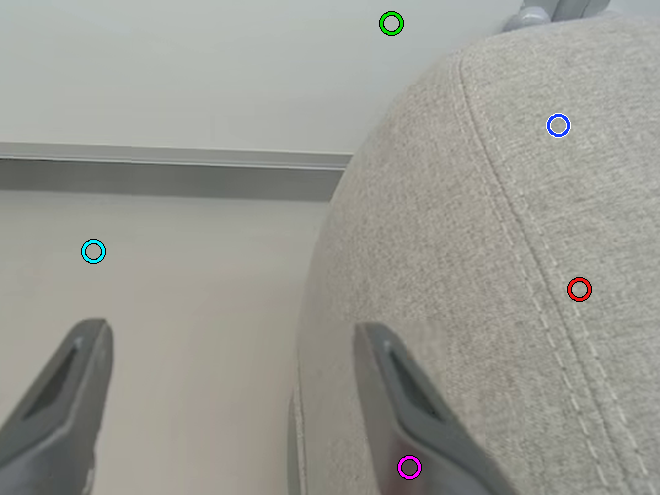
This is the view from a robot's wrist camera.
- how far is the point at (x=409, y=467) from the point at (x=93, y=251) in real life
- Estimated: 581 mm.
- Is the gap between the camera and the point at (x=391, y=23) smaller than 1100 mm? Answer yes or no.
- Yes
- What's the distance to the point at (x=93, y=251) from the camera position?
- Its depth is about 604 mm.
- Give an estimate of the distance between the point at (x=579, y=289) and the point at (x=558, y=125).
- I'd say 75 mm.
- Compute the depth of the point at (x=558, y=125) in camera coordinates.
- The camera is 236 mm from the point at (x=558, y=125).
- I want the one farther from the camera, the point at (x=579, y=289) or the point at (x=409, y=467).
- The point at (x=579, y=289) is further away.
